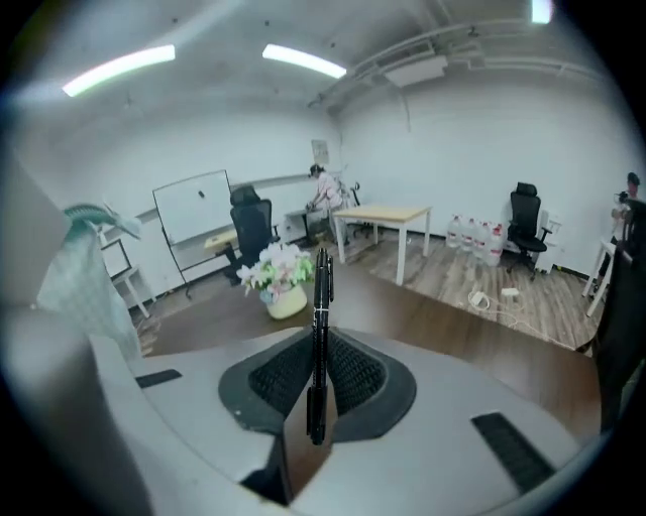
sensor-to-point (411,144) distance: 2.3 metres
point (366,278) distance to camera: 0.6 metres
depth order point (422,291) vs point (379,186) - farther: point (379,186)
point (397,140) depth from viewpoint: 2.4 metres
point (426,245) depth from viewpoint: 2.0 metres
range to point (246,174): 2.5 metres
